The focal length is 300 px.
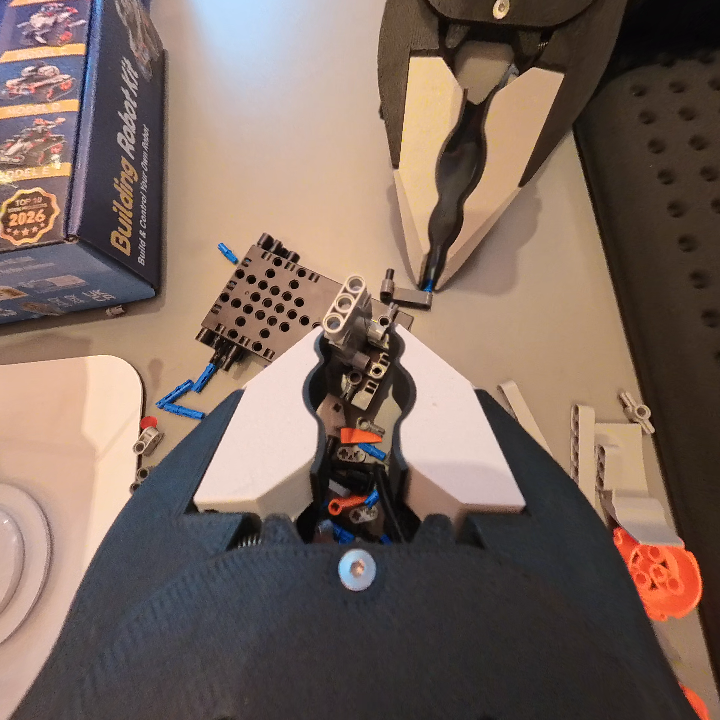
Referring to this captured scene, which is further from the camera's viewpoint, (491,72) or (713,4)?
(713,4)

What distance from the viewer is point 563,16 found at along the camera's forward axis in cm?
11.2

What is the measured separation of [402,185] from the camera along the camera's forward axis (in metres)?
0.153

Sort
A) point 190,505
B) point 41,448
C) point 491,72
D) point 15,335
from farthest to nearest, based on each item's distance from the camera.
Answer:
point 15,335
point 41,448
point 491,72
point 190,505

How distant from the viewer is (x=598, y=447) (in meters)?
0.154

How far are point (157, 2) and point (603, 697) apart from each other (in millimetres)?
468

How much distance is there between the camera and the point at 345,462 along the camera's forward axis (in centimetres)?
16.6

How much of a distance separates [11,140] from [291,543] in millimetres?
248

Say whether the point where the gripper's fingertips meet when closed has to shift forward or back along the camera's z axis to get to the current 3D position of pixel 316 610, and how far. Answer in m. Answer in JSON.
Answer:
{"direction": "back", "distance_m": 0.107}

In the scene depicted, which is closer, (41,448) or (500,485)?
(500,485)

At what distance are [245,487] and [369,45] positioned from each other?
12.82 inches

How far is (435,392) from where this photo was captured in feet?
0.303

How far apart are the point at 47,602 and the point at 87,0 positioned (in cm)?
34.7

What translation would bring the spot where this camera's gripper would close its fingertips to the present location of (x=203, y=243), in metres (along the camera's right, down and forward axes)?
(-0.108, -0.065, 0.056)

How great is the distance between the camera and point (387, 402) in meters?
0.176

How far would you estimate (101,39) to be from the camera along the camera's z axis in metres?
0.176

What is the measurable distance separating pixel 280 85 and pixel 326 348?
0.787ft

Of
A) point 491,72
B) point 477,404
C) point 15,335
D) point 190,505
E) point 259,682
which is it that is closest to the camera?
point 259,682

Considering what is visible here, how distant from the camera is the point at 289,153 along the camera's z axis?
220 mm

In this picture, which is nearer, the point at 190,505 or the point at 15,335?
the point at 190,505

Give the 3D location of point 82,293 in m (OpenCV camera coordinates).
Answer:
(-0.167, -0.040, 0.182)

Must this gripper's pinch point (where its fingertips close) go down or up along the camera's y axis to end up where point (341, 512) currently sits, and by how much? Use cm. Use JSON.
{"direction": "down", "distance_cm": 9.7}

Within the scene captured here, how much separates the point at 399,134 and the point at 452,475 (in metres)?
0.152

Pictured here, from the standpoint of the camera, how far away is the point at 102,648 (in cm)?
4.2

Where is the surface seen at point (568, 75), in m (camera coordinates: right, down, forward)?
(0.084, -0.115, 0.122)

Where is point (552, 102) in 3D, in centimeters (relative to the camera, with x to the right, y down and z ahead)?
(8.1, -10.8, 12.7)

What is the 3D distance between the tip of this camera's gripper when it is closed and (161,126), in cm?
23.2
